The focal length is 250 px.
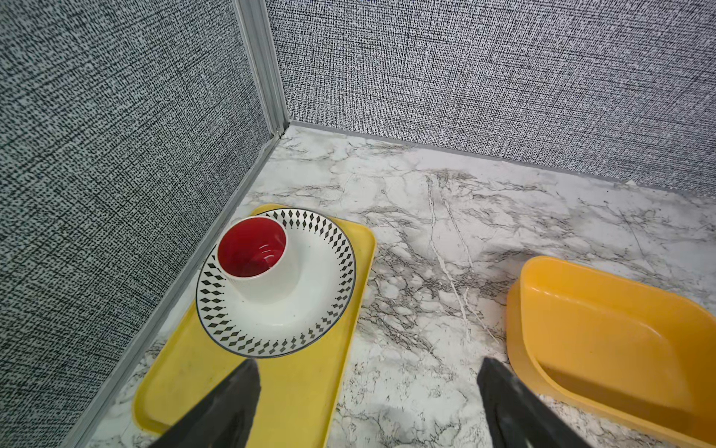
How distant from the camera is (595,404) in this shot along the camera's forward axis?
0.245 metres

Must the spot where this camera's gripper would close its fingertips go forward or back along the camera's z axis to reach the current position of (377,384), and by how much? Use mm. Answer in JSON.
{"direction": "forward", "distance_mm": 202}

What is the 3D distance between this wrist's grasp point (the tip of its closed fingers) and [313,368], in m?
0.239

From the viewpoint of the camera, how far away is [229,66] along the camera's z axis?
1.440 feet

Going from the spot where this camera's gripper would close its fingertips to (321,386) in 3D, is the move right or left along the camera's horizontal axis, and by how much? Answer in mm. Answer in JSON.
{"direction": "left", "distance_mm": 52}

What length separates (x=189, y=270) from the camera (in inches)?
16.15

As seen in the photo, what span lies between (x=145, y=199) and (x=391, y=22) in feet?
1.556

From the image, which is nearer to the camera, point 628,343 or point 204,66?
point 628,343

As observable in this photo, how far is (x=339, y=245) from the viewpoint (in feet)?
1.192

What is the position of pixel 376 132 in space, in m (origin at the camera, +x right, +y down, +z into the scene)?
(0.025, -0.209, 0.584)

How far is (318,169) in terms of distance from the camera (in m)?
0.490

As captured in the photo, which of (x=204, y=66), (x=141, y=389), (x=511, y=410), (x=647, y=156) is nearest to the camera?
(x=511, y=410)

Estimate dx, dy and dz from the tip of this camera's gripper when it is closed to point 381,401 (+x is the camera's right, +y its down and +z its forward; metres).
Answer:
(0.018, 0.137, 0.193)

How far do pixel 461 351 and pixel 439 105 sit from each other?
441 millimetres

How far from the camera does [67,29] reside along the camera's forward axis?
237mm

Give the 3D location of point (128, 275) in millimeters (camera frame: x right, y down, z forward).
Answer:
(-314, 58, 331)

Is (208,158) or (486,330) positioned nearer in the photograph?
(486,330)

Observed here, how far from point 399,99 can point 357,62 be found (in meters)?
0.109

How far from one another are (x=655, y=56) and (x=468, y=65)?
307mm

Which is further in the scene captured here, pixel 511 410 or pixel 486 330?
pixel 486 330

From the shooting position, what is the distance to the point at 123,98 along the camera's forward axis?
29.1 centimetres

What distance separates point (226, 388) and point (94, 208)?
0.341 m

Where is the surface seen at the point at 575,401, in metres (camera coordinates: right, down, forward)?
(0.213, 0.165, 0.253)

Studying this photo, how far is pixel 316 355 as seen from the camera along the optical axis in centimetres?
30.8

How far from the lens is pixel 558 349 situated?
12.93 inches

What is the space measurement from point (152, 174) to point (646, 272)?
0.761 meters

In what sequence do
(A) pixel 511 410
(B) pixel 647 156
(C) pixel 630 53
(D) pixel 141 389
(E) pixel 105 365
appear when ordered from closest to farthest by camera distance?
(A) pixel 511 410 → (D) pixel 141 389 → (E) pixel 105 365 → (C) pixel 630 53 → (B) pixel 647 156
